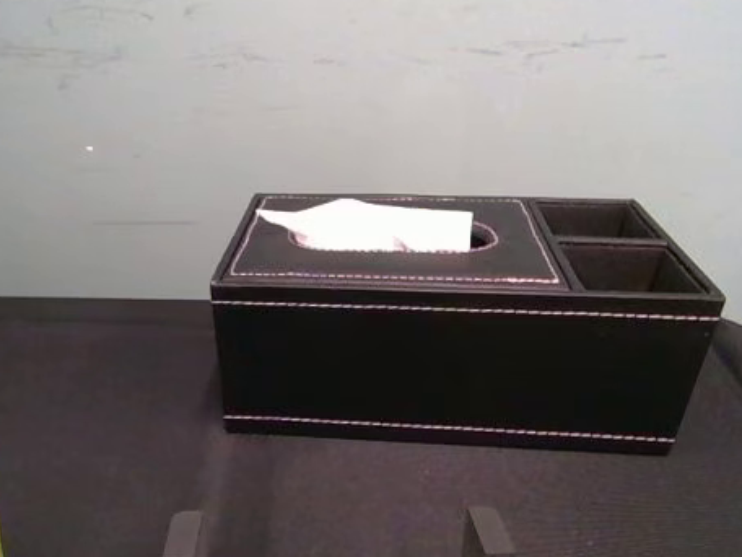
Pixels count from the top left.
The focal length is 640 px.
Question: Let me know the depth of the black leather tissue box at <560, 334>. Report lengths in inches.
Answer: 11.9 in

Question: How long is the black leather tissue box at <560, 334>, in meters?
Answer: 0.234 m

